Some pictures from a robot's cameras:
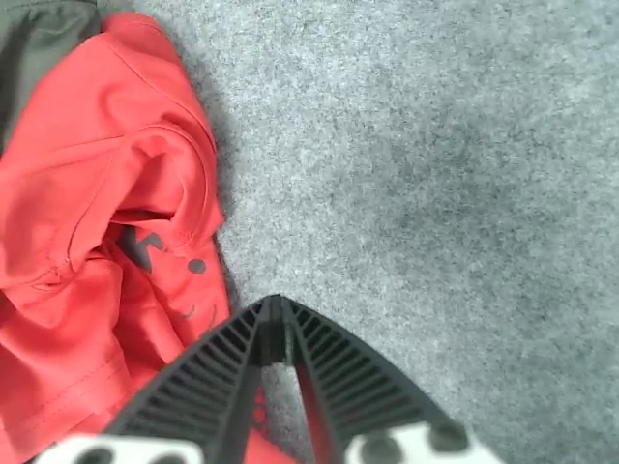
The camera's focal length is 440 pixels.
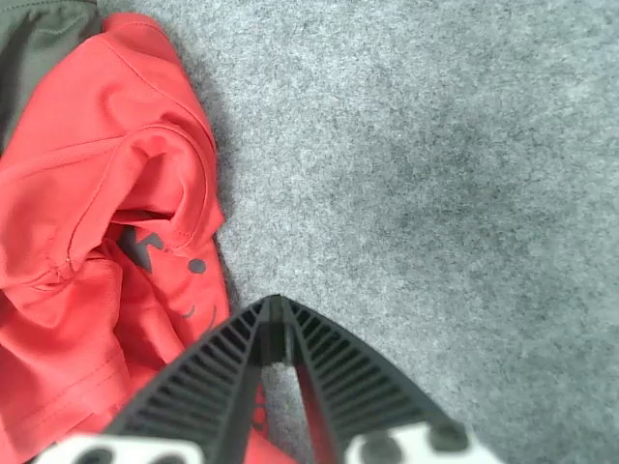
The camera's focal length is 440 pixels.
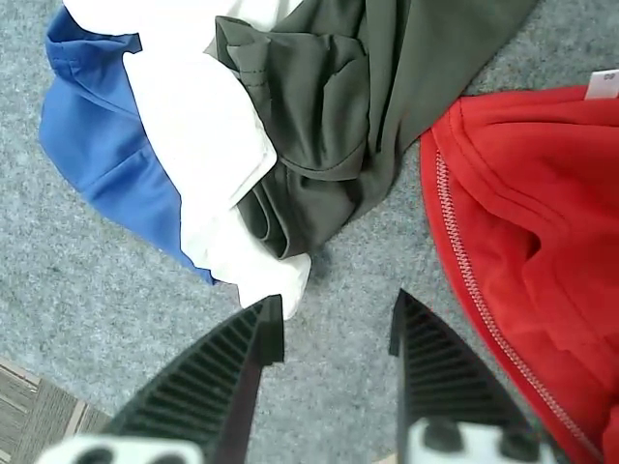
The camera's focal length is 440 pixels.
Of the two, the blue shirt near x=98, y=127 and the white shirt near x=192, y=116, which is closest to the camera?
The white shirt
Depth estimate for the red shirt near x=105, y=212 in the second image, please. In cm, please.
Roughly 19.3cm
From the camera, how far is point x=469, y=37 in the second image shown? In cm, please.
Roughly 23.1cm
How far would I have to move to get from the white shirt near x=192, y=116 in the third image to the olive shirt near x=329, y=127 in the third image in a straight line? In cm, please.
Roughly 6.9cm
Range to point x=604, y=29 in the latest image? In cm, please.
Roughly 23.2cm
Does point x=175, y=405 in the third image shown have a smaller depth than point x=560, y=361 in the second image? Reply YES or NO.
YES
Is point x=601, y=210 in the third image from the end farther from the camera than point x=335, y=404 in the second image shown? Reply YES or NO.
YES
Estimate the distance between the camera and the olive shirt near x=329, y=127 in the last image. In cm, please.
Roughly 22.4cm
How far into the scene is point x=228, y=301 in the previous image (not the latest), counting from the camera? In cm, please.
Roughly 24.3cm
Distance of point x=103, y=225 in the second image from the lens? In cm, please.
Roughly 18.9cm
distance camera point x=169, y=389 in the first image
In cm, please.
Roughly 9.1cm
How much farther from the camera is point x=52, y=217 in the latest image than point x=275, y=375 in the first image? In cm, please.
6.1cm
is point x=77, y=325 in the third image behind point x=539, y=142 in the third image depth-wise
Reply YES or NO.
YES
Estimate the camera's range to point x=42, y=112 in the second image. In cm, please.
Roughly 21.9cm
